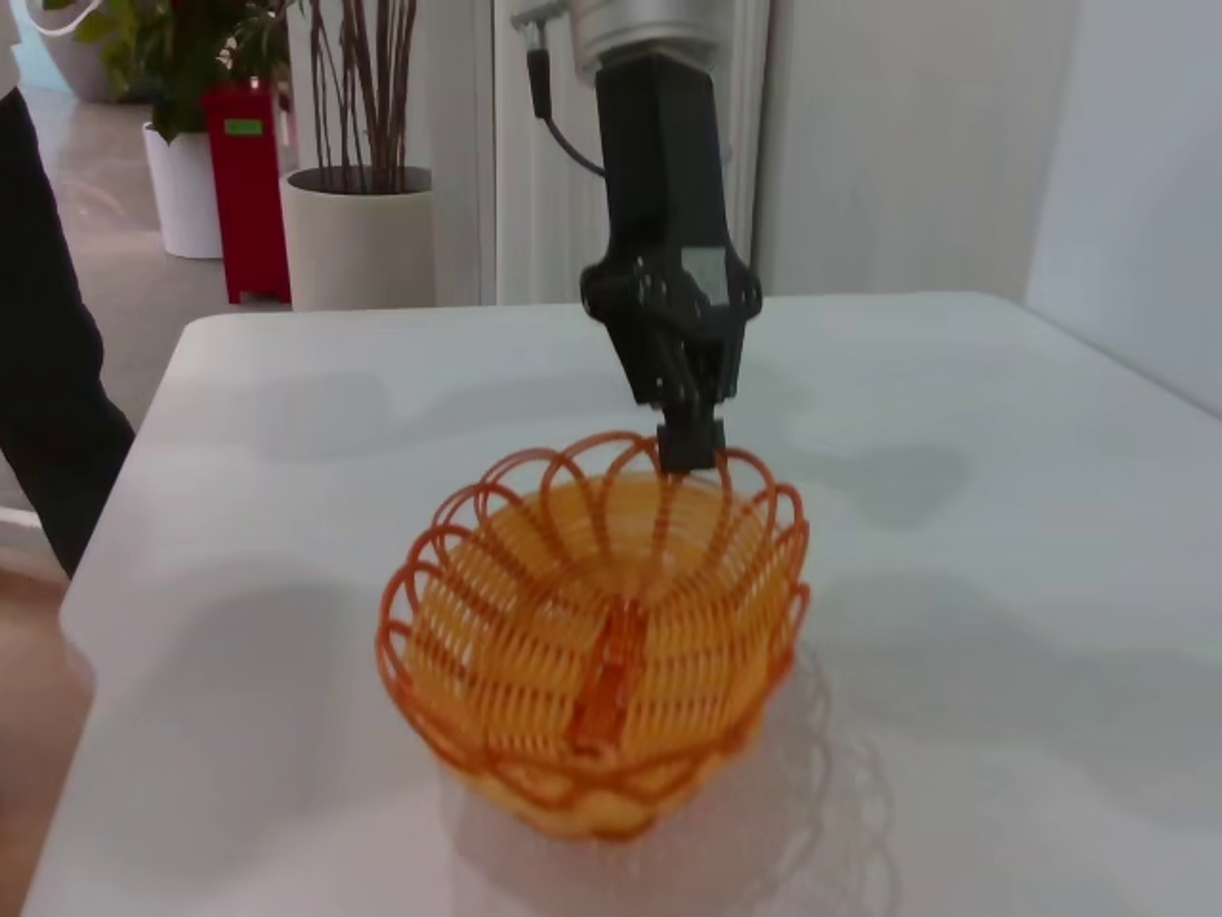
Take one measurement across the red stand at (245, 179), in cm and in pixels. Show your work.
Actual size: about 55.1 cm
Endpoints: (238, 86), (255, 295)
Apparent size = sqrt((255 - 238)^2 + (295 - 86)^2) = 210 px
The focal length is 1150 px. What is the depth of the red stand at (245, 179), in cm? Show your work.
Distance = focal length * actual size / apparent size = 1150 * 55.1 / 210 = 301.7 cm
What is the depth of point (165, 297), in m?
3.145
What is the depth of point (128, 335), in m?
2.860
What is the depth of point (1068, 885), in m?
0.333
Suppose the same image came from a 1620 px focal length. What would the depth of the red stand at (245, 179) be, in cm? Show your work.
Distance = focal length * actual size / apparent size = 1620 * 55.1 / 210 = 425.1 cm
